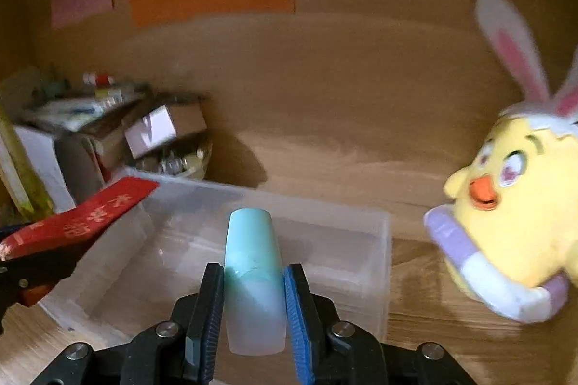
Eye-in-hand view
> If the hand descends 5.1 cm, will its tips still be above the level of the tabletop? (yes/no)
Yes
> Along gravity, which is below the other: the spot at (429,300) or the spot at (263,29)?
spot at (429,300)
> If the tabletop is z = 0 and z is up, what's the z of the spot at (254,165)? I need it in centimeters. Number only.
2.1
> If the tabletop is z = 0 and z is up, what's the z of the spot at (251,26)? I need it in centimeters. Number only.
19.4
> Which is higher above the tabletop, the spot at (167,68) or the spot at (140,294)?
spot at (167,68)
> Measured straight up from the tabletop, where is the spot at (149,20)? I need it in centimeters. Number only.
21.6
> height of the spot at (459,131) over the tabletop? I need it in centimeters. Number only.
10.6
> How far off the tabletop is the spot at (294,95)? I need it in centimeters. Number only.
11.6
